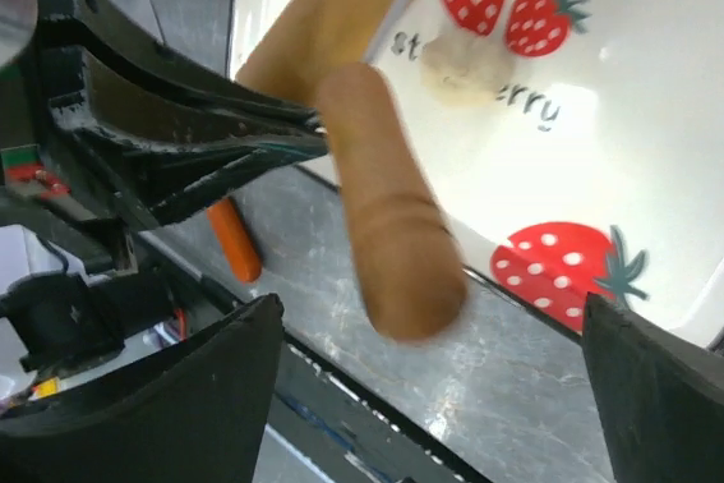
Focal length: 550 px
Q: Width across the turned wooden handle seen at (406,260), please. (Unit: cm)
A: 2.5
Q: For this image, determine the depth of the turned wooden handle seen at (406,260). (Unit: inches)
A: 5.4
